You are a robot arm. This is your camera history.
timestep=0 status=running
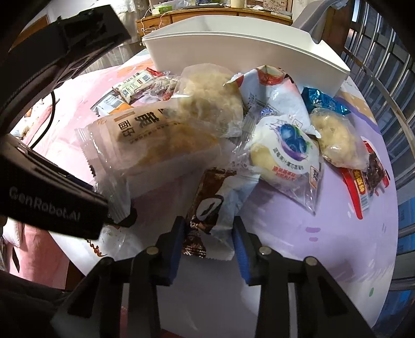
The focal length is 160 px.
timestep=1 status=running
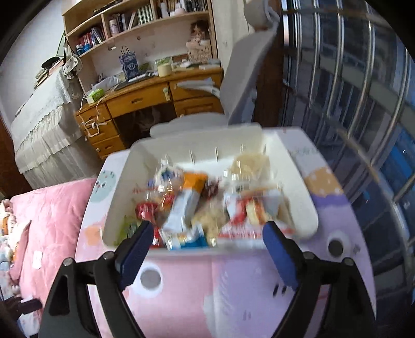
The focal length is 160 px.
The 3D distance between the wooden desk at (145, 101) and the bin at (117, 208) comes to 92.4 cm.
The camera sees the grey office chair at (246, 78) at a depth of 41.0 cm.
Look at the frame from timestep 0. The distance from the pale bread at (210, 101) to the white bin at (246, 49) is 11.0 cm.
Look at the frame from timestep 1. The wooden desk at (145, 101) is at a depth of 91.9 cm.
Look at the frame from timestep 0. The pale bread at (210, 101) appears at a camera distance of 11.7 cm.
